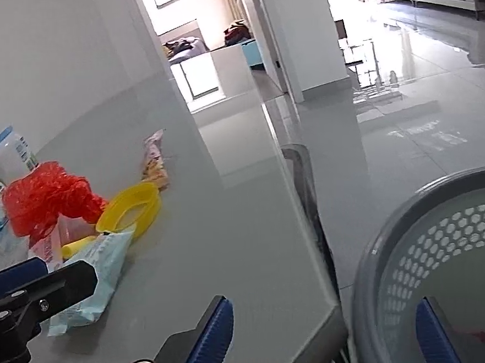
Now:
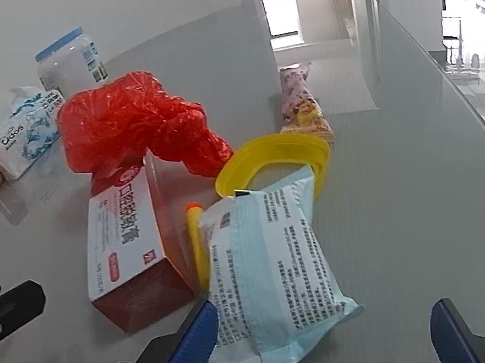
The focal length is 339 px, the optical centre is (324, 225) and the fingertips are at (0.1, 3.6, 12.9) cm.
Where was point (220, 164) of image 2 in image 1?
[100, 214]
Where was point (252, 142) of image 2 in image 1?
[119, 195]
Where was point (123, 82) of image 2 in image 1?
[39, 171]
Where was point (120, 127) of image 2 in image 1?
[40, 200]
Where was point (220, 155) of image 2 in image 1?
[101, 208]
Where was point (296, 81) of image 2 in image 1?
[148, 146]
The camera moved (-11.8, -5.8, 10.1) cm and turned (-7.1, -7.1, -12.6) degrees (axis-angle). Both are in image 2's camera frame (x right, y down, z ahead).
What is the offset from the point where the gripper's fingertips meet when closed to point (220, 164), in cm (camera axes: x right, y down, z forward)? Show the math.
Match in image 1: (100, 214)
Lens distortion: too large to triangulate
Depth ≈ 24.0 cm
Right of the camera ≈ -7.7 cm
Down from the camera ≈ -4.5 cm
Offset = (right, down, depth) - fingertips = (-7.7, -4.5, 24.0) - (0.1, 3.6, 12.9) = (-7.8, -8.1, 11.1) cm
Would the fingertips close on that exact spot? no
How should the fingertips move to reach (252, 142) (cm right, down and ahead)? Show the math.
Match in image 1: (119, 195)
Lens distortion: too large to triangulate
Depth ≈ 24.3 cm
Right of the camera ≈ -5.3 cm
Down from the camera ≈ -6.1 cm
Offset = (right, down, depth) - fingertips = (-5.3, -6.1, 24.3) - (0.1, 3.6, 12.9) = (-5.4, -9.7, 11.4) cm
Would the fingertips close on that exact spot? no
